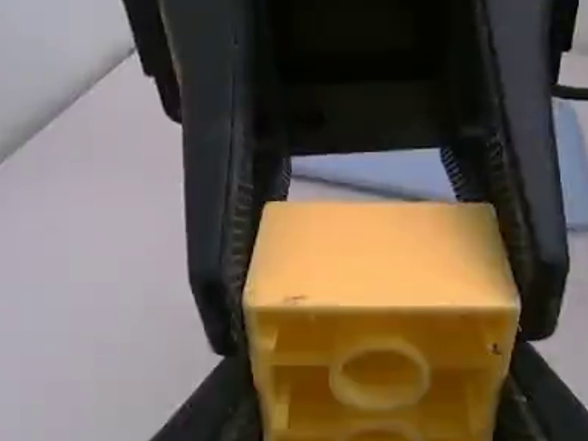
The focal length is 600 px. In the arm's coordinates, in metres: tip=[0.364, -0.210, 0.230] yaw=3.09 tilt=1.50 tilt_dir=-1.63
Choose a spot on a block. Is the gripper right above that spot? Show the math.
Block: at (383, 306)
Spot straight below the gripper: (380, 357)
Error right in the picture ≈ -0.002 m
Error up in the picture ≈ -0.016 m, ignoring height (the point only appears above the landing spot because of the viewpoint)
Picture right, in the arm's axes = (cos(yaw), sin(yaw)) = (cos(3.09), sin(3.09)) = (-0.999, 0.052)
Picture up, in the arm's axes = (-sin(yaw), cos(yaw)) = (-0.052, -0.999)
Move = error right * picture right + error up * picture up = -0.002 * (-0.999, 0.052) + (-0.016) * (-0.052, -0.999) = (0.003, 0.016) m
New position = tip + move = (0.364, -0.210) + (0.003, 0.016) = (0.367, -0.194) m
Distance to move = sqrt(0.003^2 + 0.016^2) = 0.016 m
Lined up (within 0.02 m)? 0.016 < 0.02, so yes
